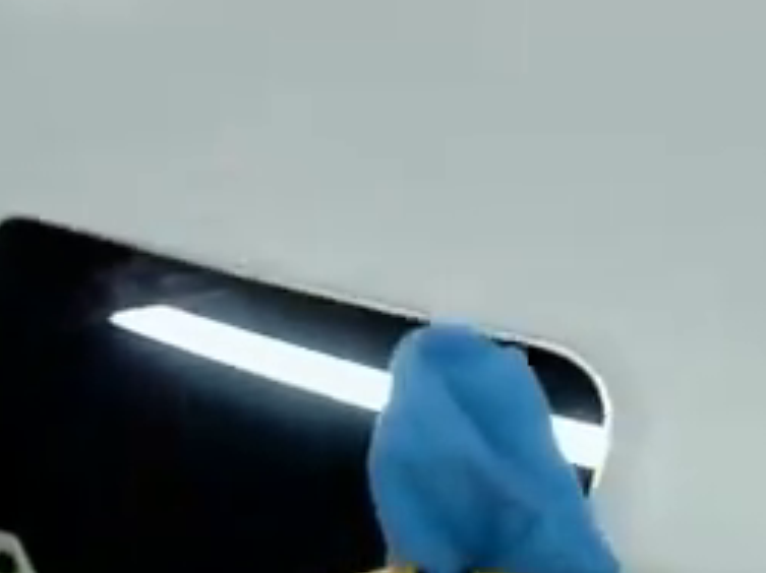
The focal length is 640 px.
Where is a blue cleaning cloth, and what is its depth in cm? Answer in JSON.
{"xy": [474, 483], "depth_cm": 11.2}
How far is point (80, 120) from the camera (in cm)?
23.1
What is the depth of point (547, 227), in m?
0.165
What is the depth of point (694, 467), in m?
0.133
